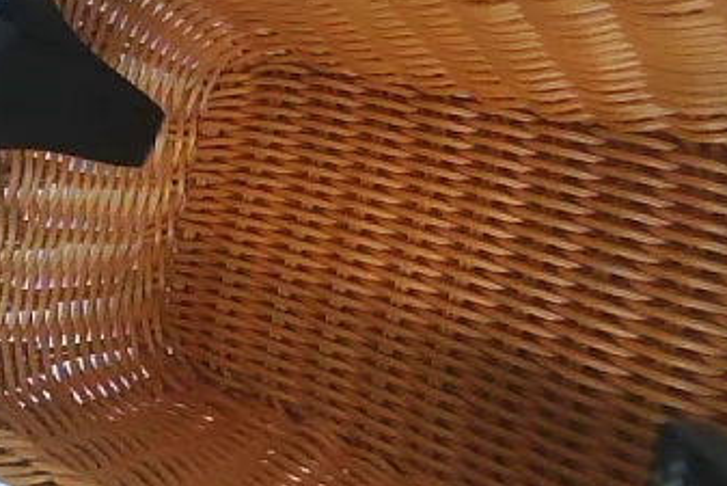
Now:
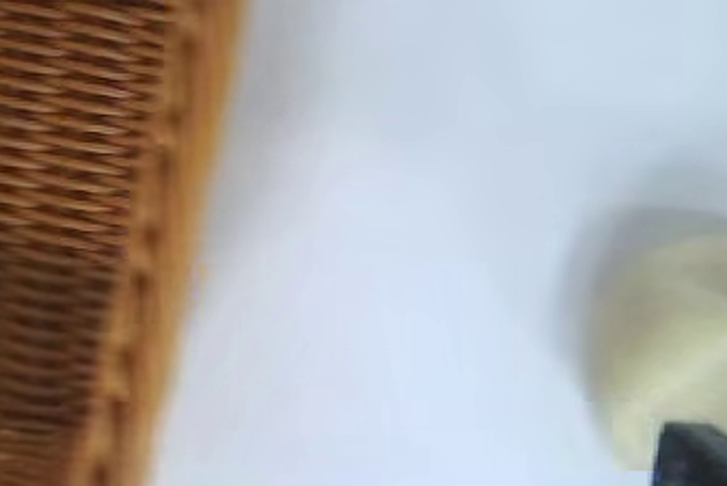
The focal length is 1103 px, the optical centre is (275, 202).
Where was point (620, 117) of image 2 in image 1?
out of view
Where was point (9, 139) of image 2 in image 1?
[607, 285]
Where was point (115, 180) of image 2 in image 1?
[725, 342]
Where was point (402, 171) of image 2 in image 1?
out of view
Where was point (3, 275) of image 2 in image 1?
[592, 418]
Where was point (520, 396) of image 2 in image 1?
out of view
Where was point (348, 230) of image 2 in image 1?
out of view
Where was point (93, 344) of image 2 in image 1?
out of view
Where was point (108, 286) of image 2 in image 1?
hidden
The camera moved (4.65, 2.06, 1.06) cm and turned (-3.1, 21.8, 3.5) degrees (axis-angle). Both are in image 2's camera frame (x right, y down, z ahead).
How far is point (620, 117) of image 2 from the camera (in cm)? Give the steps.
Match in image 1: out of view, so can't triangulate
Depth by eye ≈ 27.9 cm
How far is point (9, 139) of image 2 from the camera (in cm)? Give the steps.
Match in image 1: (607, 285)
Lens distortion: small
Corrected for the turn = (607, 285) rotated by (3.1, -21.8, -3.5) degrees = (180, 215)
Parallax in x = 180 - 9 = 171 px
Pixels from centre = 180 - 275 = -95 px
Depth = (focal length * move right - pixels from centre * move ahead) / parallax = (1103 * 4.65 - (-95) * 1.06) / 171 = (5128.95 - (-100.7)) / 171 = 5229.65 / 171 = 30.6 cm
